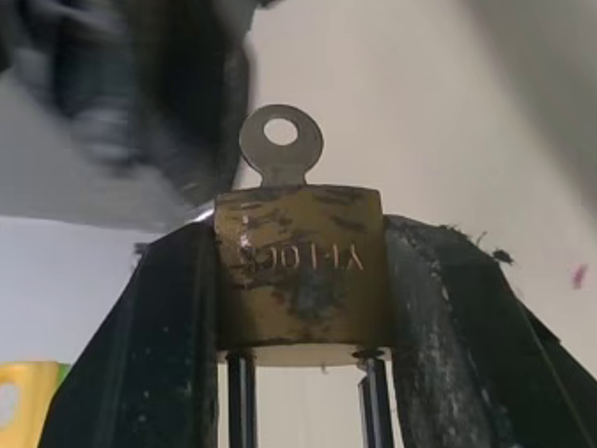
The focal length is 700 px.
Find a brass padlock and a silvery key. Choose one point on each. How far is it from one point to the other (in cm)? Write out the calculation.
Brass padlock: pixel (298, 268), depth ≈ 8.6 cm
Silvery key: pixel (280, 140), depth ≈ 10.4 cm
Difference across the image ≈ 1.7 cm
Depth difference = 10.4 - 8.6 = 1.8 cm
Straight-line distance = sqrt(difference across the image^2 + depth difference^2) = sqrt(1.7^2 + 1.8^2) = 2.5 cm
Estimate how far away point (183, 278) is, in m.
0.079
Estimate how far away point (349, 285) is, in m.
0.087
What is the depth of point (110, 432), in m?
0.061
